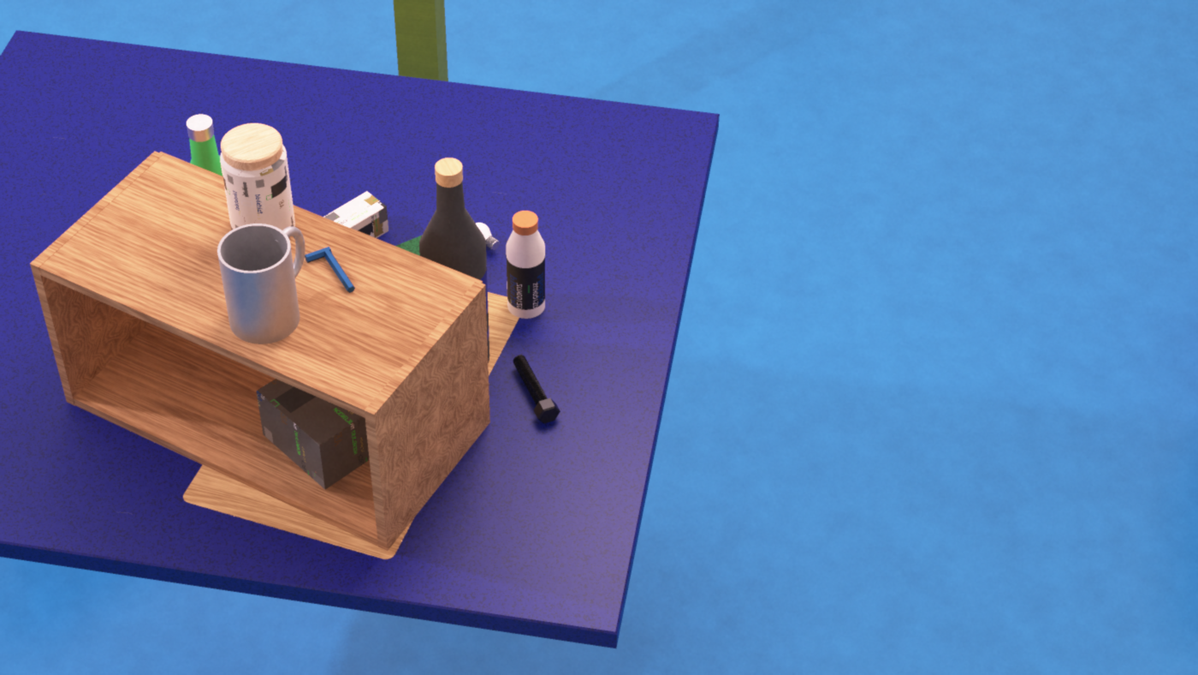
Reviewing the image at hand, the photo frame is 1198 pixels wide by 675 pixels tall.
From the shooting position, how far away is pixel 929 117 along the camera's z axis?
413.9 centimetres

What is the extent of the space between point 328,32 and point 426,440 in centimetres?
237.0

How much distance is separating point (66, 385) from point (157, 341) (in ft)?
0.42

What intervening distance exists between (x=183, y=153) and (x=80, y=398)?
1.509 feet

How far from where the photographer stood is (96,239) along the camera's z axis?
2149 millimetres

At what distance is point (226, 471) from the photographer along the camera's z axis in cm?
219.8

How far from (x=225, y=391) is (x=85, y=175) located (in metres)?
0.46

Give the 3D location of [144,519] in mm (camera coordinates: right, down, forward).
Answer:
(-506, 202, 2159)

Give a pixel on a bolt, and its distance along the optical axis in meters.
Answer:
[542, 403], 2.257 meters

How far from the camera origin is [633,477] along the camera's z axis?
221.3 cm

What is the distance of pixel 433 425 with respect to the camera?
2120 mm

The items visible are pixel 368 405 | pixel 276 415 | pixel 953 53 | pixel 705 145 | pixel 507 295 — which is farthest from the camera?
pixel 953 53

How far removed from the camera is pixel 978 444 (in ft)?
11.46

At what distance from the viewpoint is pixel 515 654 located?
3155 millimetres

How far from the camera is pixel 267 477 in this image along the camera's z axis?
2188 mm

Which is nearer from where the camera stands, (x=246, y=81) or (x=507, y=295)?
(x=507, y=295)

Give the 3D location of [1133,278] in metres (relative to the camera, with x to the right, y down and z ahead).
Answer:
(1.047, -0.115, 3.801)

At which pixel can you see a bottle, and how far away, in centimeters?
(525, 267), 232.7 centimeters

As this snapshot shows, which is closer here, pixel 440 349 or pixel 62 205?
pixel 440 349
